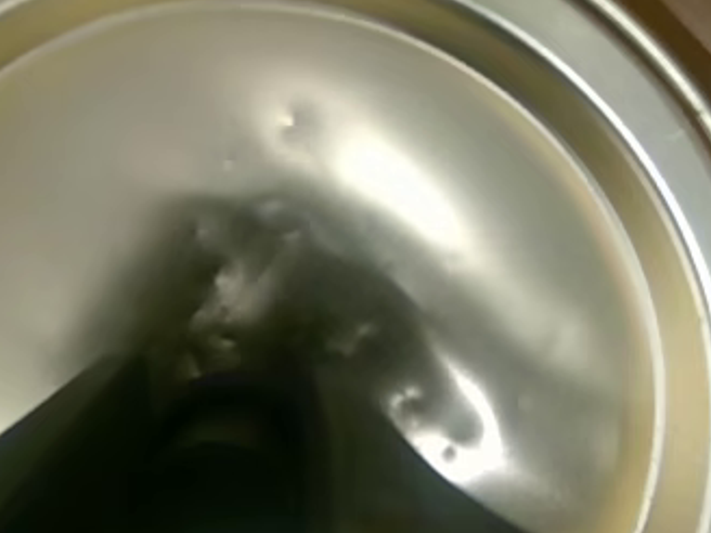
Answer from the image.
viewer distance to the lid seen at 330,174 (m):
0.127
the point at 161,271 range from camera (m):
0.131
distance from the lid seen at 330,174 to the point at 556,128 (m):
0.034
